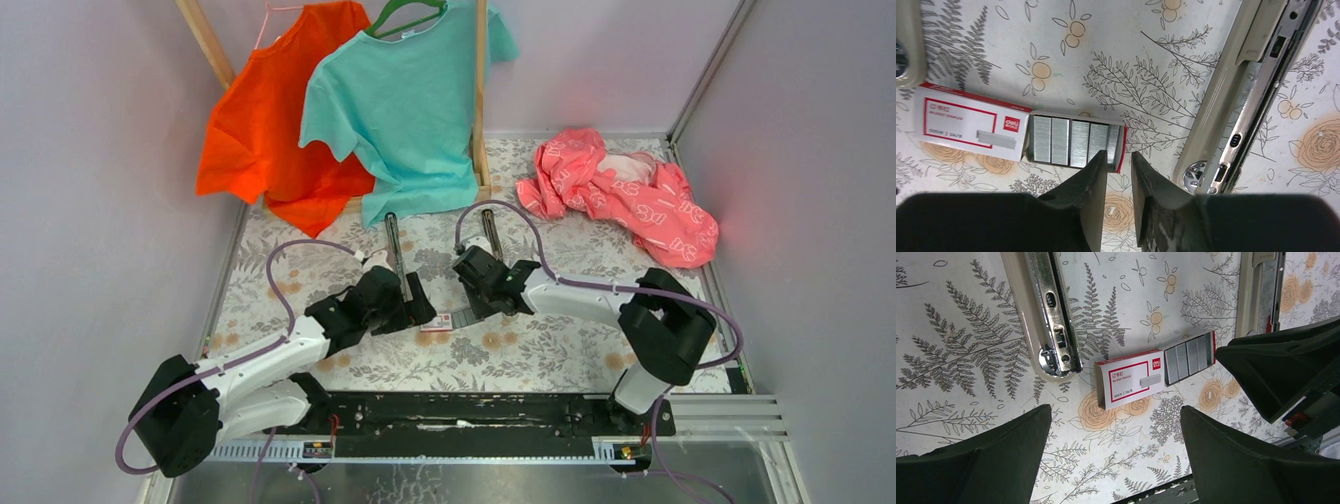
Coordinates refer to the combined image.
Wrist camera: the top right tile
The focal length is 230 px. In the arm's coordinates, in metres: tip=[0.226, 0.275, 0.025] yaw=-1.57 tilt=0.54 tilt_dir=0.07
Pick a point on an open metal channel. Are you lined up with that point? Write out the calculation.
Open metal channel: pixel (1252, 94)
Spot straight below the gripper: (1119, 147)
Gap right in the image ≈ 0.075 m
Gap up in the image ≈ 0.043 m
Image right, in the arm's axes = (cos(yaw), sin(yaw)) = (cos(-1.57), sin(-1.57)) = (0.001, -1.000)
Image up, in the arm's axes = (-sin(yaw), cos(yaw)) = (1.000, 0.001)
Move = gap right · image right + gap up · image up = 0.075 · (0.001, -1.000) + 0.043 · (1.000, 0.001) = (0.043, -0.075) m
New position = tip + move = (0.226, 0.275) + (0.043, -0.075) = (0.269, 0.200) m
Distance to move = √(0.043² + (-0.075)²) = 0.086 m
Lined up (within 0.02 m)? 0.086 ≥ 0.02, so no
